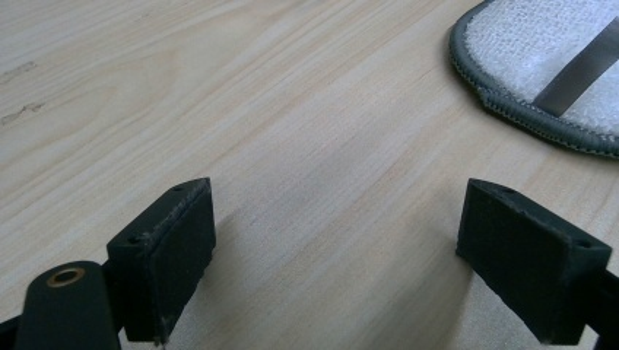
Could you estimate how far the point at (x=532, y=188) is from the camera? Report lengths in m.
0.113m
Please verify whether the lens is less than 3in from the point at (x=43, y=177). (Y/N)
N
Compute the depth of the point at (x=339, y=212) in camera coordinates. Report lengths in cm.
10.9cm
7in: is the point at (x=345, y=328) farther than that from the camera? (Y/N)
N
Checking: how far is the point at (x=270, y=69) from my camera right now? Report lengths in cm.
14.1cm
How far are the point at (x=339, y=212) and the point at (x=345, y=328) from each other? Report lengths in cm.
3.6cm
